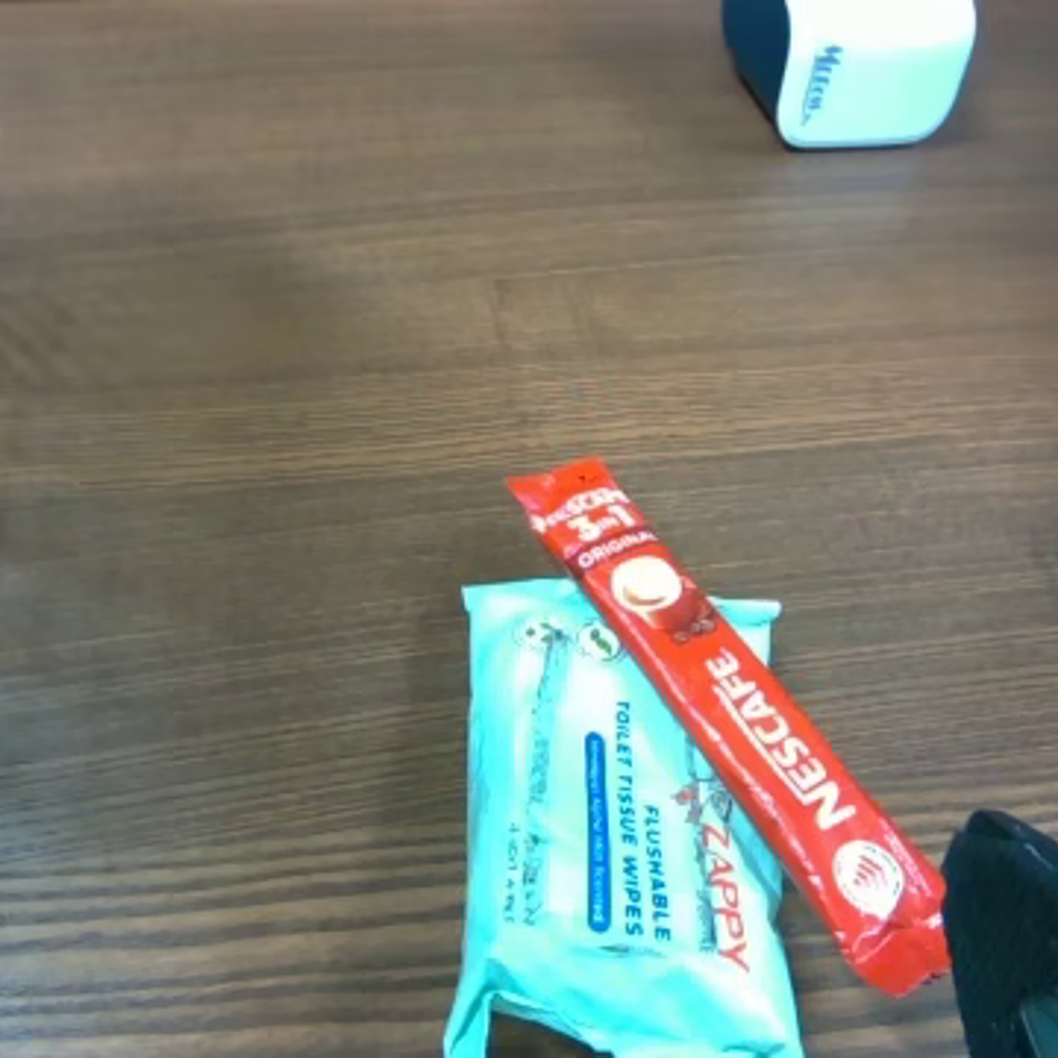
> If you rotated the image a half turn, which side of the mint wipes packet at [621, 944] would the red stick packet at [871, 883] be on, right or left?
left
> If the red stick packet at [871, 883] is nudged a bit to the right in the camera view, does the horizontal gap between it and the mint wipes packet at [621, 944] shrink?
no
